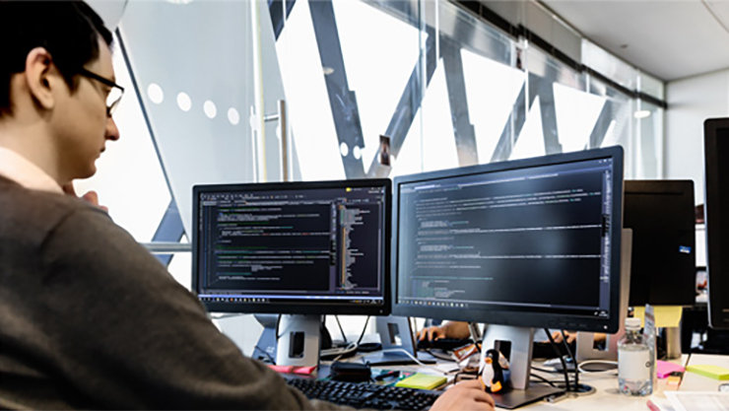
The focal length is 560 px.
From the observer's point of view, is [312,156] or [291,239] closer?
[291,239]

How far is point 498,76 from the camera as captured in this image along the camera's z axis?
4.91 metres

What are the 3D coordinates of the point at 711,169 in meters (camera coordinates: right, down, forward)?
(0.69, -0.07, 1.12)

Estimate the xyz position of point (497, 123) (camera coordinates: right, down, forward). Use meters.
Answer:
(1.17, -0.72, 4.92)

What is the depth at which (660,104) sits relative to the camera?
8086mm

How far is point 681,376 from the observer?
1396 mm

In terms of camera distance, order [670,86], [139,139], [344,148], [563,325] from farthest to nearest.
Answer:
[670,86], [344,148], [139,139], [563,325]

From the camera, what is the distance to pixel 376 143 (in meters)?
3.66

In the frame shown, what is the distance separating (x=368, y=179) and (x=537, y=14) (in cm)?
443

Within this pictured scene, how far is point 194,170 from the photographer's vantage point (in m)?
2.51

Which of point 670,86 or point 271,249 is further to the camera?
point 670,86

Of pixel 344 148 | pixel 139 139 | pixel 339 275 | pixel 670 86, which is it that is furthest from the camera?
pixel 670 86

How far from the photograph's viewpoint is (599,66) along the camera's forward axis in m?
6.50

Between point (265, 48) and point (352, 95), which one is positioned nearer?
point (265, 48)

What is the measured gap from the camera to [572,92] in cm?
600

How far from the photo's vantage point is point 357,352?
1.80m

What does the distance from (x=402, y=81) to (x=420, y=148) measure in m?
0.49

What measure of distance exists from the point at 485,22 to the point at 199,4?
2.76m

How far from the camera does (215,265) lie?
5.10 ft

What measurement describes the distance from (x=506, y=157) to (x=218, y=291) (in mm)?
3839

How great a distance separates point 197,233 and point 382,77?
8.04 feet

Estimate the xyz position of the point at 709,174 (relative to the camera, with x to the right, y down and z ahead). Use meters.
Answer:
(0.69, -0.06, 1.12)

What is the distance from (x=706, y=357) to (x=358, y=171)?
221 cm
